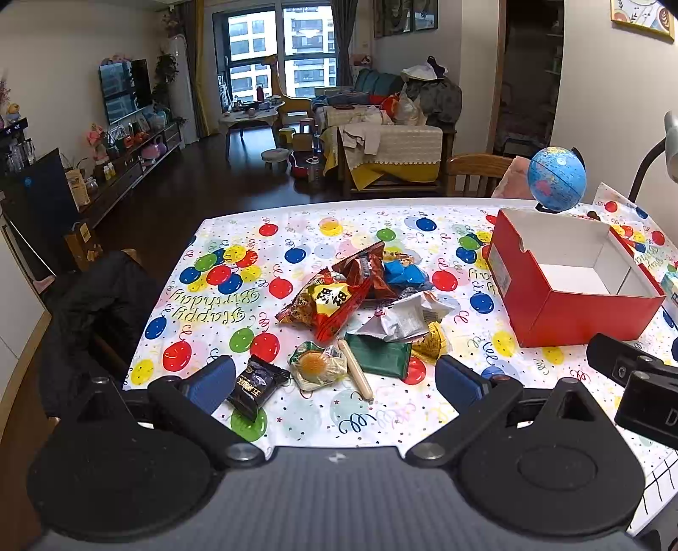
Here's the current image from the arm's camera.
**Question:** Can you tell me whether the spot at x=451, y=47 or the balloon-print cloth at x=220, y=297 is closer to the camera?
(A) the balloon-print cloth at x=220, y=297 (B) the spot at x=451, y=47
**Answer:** (A) the balloon-print cloth at x=220, y=297

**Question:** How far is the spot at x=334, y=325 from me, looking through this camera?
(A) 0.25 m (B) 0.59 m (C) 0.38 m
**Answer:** (C) 0.38 m

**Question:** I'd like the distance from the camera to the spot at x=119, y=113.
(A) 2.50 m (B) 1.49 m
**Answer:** (A) 2.50 m

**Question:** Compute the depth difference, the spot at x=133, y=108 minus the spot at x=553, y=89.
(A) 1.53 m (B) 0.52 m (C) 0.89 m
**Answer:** (B) 0.52 m

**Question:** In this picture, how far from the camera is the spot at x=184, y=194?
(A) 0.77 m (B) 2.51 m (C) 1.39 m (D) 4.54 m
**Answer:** (B) 2.51 m

